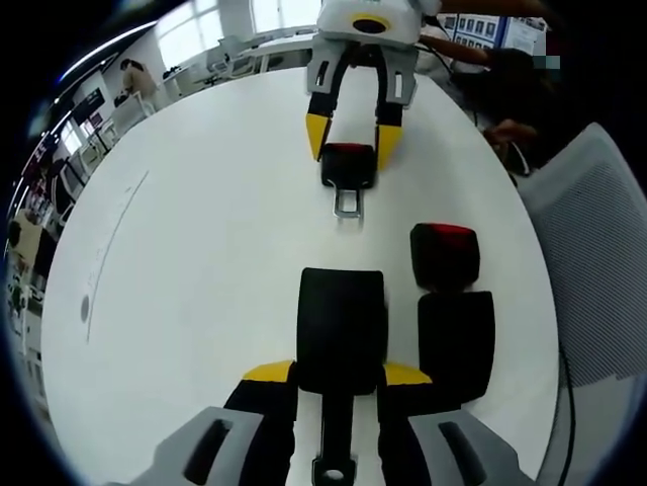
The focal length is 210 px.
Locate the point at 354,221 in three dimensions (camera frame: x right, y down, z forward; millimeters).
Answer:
(18, -31, 178)

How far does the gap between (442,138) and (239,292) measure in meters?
0.311

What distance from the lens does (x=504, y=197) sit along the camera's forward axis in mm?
193

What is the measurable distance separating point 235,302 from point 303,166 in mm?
149

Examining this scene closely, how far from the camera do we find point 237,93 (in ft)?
1.120

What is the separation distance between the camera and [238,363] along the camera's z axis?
131 mm

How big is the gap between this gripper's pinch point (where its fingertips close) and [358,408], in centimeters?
4.4

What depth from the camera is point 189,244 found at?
17.3 centimetres

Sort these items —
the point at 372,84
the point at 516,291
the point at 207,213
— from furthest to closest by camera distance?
the point at 372,84, the point at 207,213, the point at 516,291

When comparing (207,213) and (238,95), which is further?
(238,95)

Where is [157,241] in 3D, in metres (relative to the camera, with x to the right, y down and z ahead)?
(-0.194, -0.019, 0.177)

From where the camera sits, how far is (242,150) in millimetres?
229

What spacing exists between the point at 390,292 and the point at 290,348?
0.082 m

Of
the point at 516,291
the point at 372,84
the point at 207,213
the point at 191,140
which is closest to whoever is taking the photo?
the point at 516,291

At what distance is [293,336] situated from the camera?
0.460 feet

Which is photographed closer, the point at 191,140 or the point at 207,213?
the point at 207,213

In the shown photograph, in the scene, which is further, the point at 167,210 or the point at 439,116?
the point at 439,116

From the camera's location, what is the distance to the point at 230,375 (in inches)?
5.01

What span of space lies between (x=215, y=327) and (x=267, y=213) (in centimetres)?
10.8

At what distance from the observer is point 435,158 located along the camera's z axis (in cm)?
21.6

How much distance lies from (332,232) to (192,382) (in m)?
0.171

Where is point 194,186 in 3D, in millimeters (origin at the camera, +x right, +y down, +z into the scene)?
(-165, -86, 207)

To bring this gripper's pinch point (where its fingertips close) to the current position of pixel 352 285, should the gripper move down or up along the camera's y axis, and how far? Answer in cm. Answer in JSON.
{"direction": "up", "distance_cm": 4.4}

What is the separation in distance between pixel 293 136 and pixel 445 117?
0.841 ft

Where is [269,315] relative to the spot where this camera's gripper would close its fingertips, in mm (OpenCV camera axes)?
(-49, -17, 31)

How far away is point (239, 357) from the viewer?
0.133 metres

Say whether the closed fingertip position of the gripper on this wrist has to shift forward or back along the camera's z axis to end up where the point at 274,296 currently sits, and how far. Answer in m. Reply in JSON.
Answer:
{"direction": "forward", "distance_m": 0.037}
